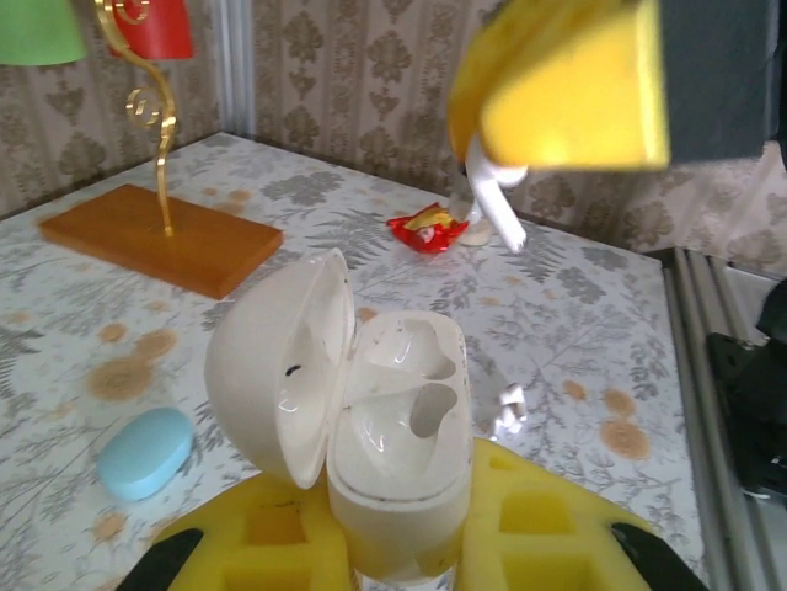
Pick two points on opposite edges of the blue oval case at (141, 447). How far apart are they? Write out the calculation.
Physical size: about 4.4 cm
Edges: (122, 429), (171, 477)
Size in the image = sqrt((171 - 122)^2 + (477 - 429)^2) = 69 px
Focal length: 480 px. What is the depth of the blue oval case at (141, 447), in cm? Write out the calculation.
Depth = focal length * physical size / size in the image = 480 * 4.4 / 69 = 30.6 cm
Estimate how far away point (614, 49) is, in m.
0.090
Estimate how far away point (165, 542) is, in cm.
6.0
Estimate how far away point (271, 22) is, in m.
0.728
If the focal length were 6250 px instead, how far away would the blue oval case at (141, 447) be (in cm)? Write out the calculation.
Depth = focal length * physical size / size in the image = 6250 * 4.4 / 69 = 398.6 cm
